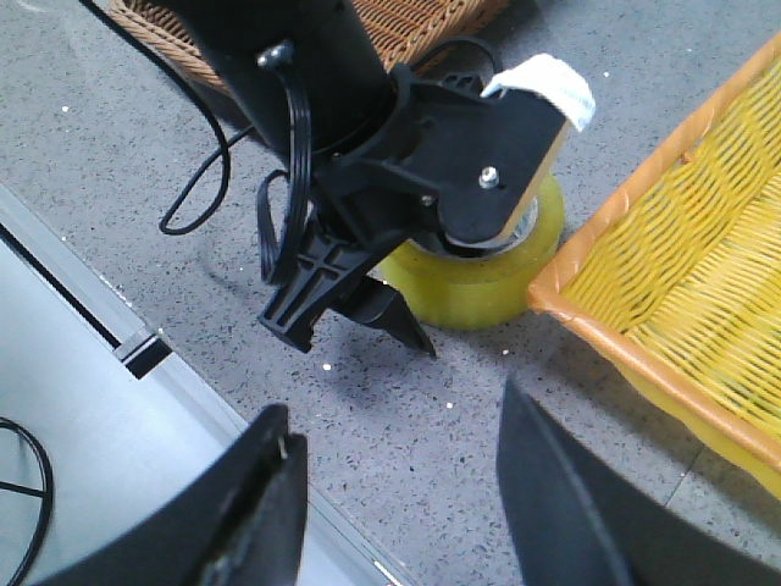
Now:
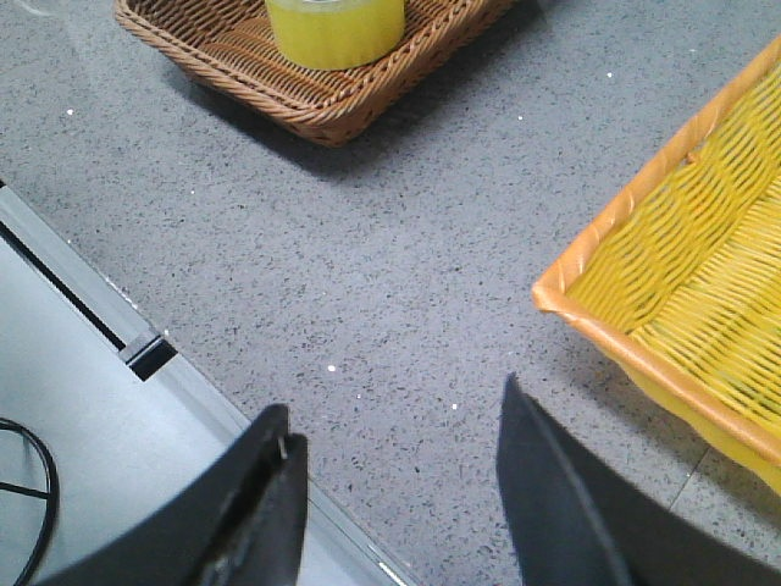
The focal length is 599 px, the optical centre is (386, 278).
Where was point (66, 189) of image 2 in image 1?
[61, 187]
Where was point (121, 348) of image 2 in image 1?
[116, 346]
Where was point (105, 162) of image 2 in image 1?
[100, 160]
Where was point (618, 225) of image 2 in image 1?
[613, 225]
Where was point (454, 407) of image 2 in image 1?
[449, 406]
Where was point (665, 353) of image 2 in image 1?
[661, 353]
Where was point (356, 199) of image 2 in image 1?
hidden
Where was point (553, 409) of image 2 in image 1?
[549, 409]
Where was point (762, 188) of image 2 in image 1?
[757, 188]
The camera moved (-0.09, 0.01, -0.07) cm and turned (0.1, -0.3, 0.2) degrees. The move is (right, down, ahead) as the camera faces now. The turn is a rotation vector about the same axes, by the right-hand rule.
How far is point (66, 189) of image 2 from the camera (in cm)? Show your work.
Same point in image 1: (61, 187)
Lens distortion: small
With the camera's turn undone = (61, 187) rotated by (-0.1, 0.3, -0.2) degrees = (65, 189)
Disparity in x = 65 - 66 = -1 px, too small to triangulate
Depth: about 45.0 cm
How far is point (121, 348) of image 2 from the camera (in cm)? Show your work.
Same point in image 1: (116, 346)
Lens distortion: small
With the camera's turn undone = (116, 346) rotated by (-0.1, 0.3, -0.2) degrees = (120, 348)
Disparity in x = 120 - 121 = -1 px, too small to triangulate
Depth: about 36.8 cm
